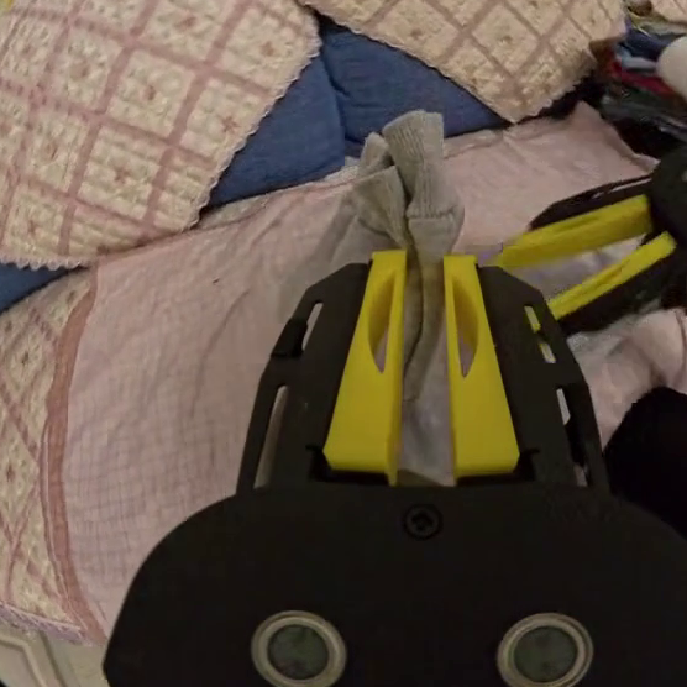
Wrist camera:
<question>Can you see whether the spot at pixel (176, 151) or the spot at pixel (486, 136) is farther from the camera?
a. the spot at pixel (486, 136)
b. the spot at pixel (176, 151)</question>
<answer>a</answer>
<question>Based on this photo, what's the distance between the spot at pixel (486, 136) and the spot at pixel (671, 440)?
a. 56 cm
b. 103 cm
c. 31 cm</question>
<answer>b</answer>
<question>What's the depth of the spot at pixel (314, 84) in this frame?
a. 43 cm
b. 79 cm</question>
<answer>b</answer>
<question>camera to the spot at pixel (671, 440) distance pls
a. 53 cm
b. 36 cm</question>
<answer>b</answer>
<question>The spot at pixel (206, 88) or the spot at pixel (239, 410), farther from camera?
a. the spot at pixel (206, 88)
b. the spot at pixel (239, 410)</question>
<answer>a</answer>
<question>Compute the depth of the spot at pixel (136, 95) in camera coordinates.
a. 66 cm
b. 9 cm
c. 34 cm
d. 17 cm</question>
<answer>a</answer>
